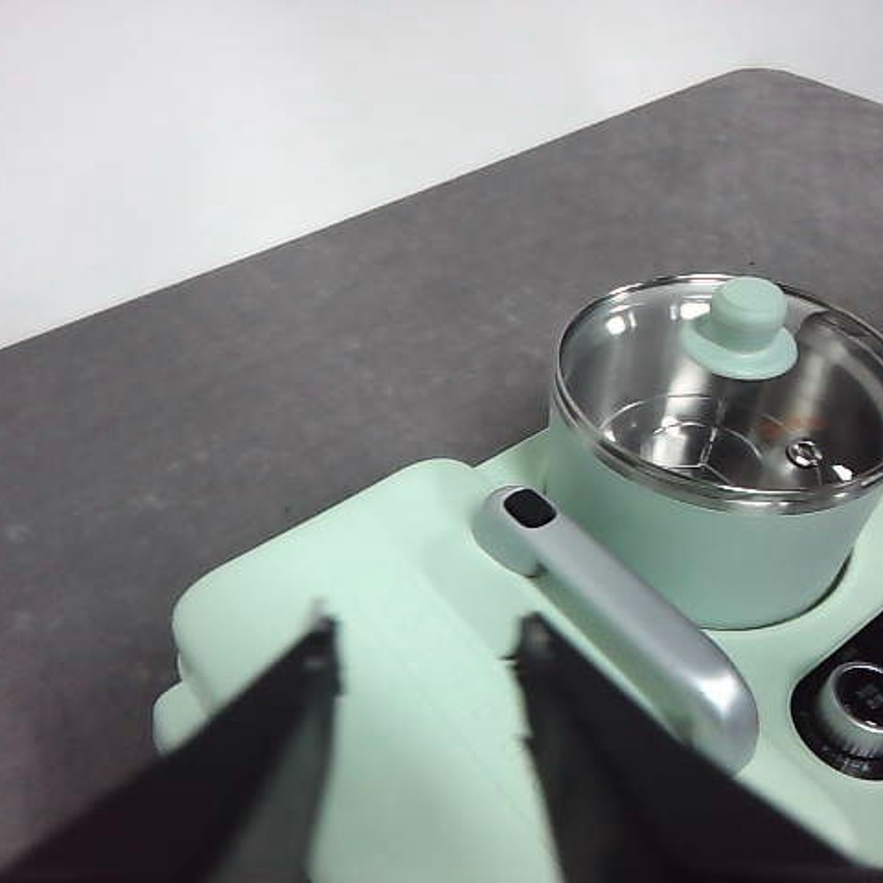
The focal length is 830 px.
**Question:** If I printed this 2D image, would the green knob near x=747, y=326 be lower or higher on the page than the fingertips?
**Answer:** higher

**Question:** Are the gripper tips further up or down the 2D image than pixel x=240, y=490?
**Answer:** down

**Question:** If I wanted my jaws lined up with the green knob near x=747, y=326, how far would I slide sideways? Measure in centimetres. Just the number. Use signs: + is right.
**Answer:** 13.1

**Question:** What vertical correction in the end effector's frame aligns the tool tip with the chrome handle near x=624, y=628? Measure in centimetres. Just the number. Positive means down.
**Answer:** 10.2

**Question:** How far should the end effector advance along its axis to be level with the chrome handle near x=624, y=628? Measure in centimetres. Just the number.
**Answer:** 16.0

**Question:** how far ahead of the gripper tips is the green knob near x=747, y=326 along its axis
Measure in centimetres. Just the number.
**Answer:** 24.1

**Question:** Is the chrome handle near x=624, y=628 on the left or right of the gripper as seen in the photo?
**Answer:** right

